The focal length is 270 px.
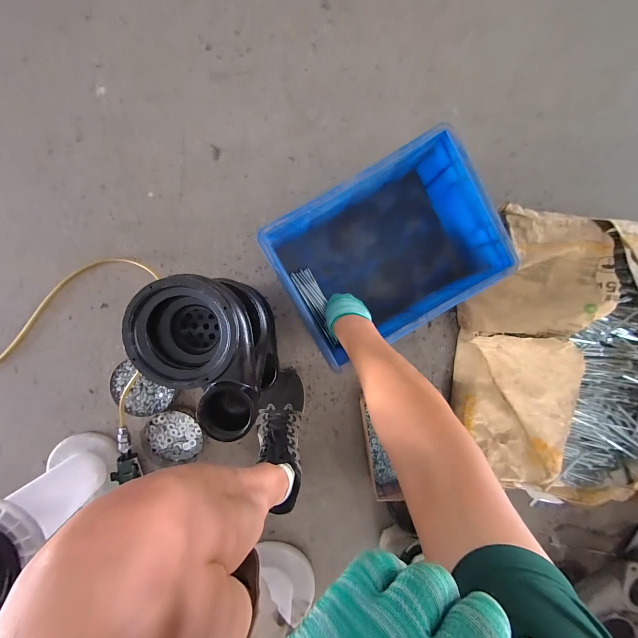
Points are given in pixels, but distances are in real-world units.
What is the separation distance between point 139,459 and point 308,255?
59.0 cm

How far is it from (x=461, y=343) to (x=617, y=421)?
410 mm

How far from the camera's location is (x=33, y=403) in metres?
0.603

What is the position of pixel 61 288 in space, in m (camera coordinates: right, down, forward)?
(-0.557, -0.066, 0.581)

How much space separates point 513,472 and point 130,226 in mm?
1017

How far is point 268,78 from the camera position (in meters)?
0.582

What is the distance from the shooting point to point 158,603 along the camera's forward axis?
176mm

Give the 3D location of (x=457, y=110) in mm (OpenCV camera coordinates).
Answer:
(320, -482, 622)

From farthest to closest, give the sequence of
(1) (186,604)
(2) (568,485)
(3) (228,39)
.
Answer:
(2) (568,485)
(3) (228,39)
(1) (186,604)

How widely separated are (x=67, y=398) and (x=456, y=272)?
0.924 meters

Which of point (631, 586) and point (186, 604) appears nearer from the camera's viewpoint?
point (186, 604)

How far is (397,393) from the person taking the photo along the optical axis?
322 mm

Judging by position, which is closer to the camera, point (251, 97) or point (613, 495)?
point (251, 97)

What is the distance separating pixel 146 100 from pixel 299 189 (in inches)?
14.80

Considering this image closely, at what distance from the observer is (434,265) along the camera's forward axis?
62.1 cm

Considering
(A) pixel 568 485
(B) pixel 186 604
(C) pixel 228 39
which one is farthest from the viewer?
(A) pixel 568 485

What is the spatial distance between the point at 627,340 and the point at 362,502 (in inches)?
27.41

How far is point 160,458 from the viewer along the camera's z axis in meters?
0.619

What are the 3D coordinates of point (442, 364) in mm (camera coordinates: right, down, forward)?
(298, 109, 652)

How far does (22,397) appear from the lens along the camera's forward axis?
0.602 metres

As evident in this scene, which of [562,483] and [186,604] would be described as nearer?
[186,604]

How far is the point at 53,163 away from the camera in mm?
589

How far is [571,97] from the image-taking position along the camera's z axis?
1.893 ft
